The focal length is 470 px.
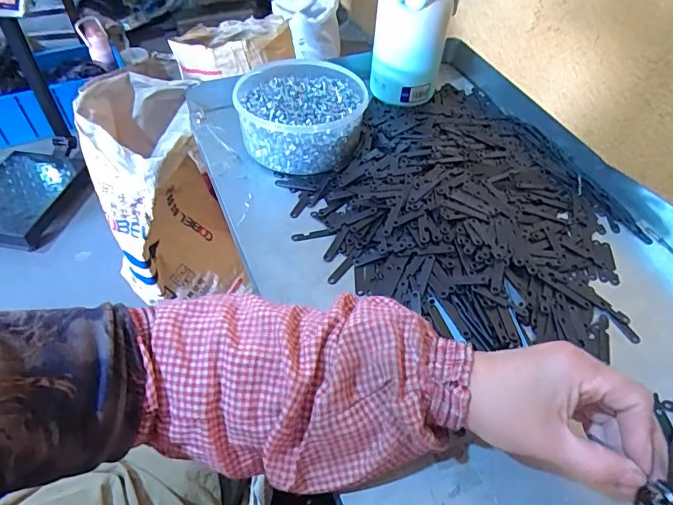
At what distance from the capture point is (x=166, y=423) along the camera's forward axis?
311mm

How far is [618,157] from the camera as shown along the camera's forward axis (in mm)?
1362

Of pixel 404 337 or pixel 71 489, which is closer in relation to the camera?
pixel 404 337

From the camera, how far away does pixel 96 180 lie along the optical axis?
1067mm

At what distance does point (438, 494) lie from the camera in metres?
0.319

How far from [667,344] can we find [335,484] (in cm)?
31.9

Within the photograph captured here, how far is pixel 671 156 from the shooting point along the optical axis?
120.3 centimetres

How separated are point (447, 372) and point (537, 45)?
1540mm

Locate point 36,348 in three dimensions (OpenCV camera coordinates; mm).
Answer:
(-164, 52, 257)

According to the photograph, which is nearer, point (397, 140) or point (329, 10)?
point (397, 140)

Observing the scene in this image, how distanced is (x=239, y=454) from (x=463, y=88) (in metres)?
0.574

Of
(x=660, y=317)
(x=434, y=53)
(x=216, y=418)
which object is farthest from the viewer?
(x=434, y=53)

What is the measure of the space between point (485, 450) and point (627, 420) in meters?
0.104

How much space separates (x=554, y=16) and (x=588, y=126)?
35.0cm

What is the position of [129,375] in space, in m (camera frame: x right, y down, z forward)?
(-0.130, 0.077, 0.296)

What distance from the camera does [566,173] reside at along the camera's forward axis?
53.9 centimetres

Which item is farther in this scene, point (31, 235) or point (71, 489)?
point (31, 235)

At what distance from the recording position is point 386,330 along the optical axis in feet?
1.015

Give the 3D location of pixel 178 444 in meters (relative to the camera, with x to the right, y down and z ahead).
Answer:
(-0.106, 0.129, 0.316)

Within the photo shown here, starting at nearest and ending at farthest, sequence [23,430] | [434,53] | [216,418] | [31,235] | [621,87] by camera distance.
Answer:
1. [23,430]
2. [216,418]
3. [434,53]
4. [621,87]
5. [31,235]

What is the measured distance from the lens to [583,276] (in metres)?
0.447

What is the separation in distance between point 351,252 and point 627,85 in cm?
117.5

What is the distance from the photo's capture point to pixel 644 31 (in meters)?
1.180
